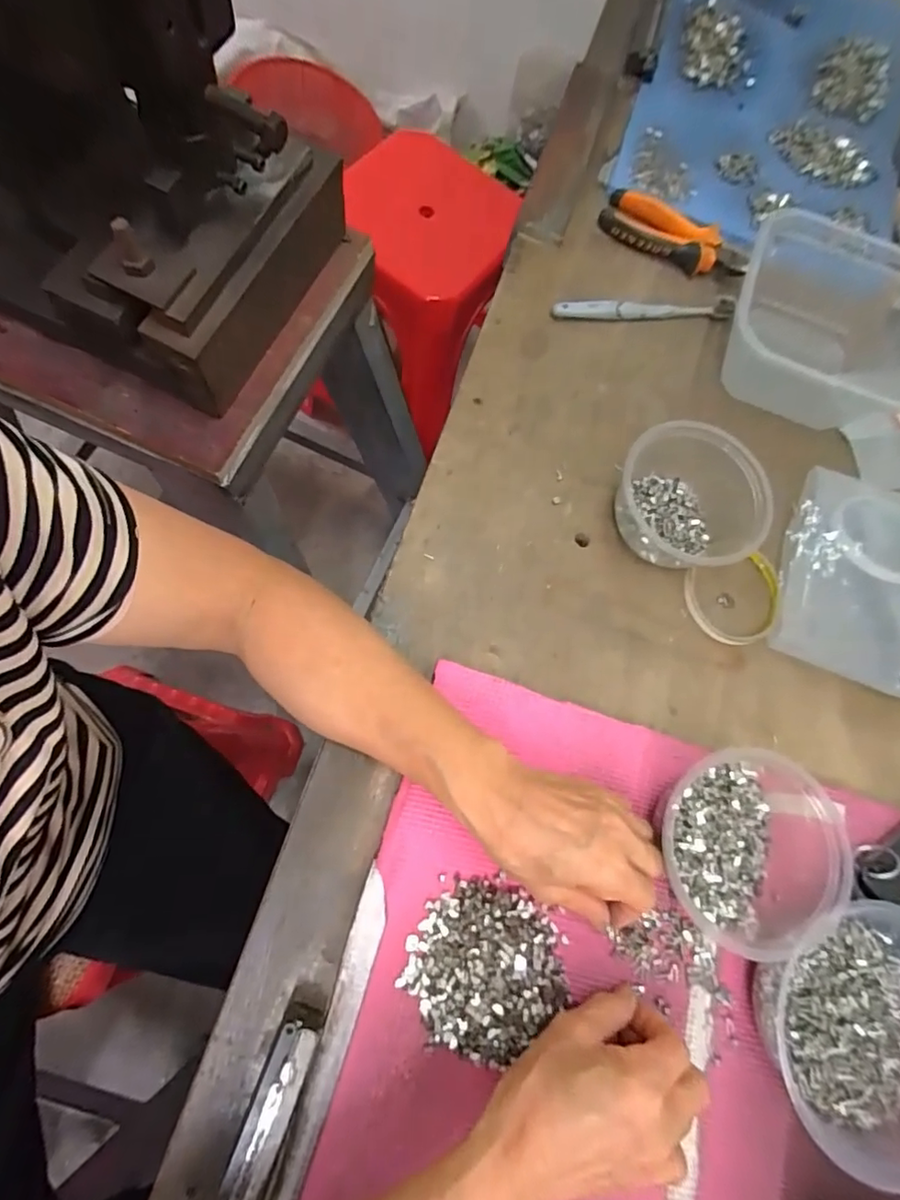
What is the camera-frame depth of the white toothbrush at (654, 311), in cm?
51.9
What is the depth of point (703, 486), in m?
0.399
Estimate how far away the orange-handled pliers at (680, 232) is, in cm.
54.8
